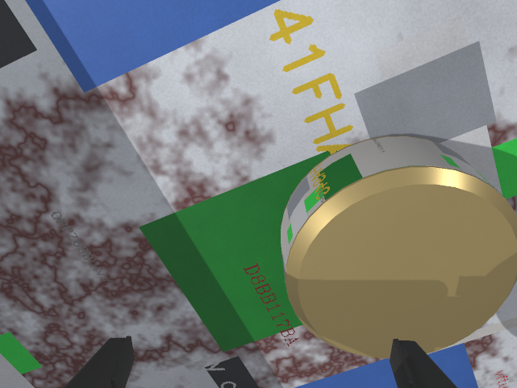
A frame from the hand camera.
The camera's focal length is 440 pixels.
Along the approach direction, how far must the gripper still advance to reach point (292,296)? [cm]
3.6 cm more.
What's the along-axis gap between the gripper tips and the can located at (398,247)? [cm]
The can located at (398,247): 3.5 cm.
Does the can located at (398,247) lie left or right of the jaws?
Right, judging by the image.
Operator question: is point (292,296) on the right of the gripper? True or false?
True
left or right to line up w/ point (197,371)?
Going by the photo, left.
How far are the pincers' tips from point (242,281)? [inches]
Around 3.0 in to point (242,281).
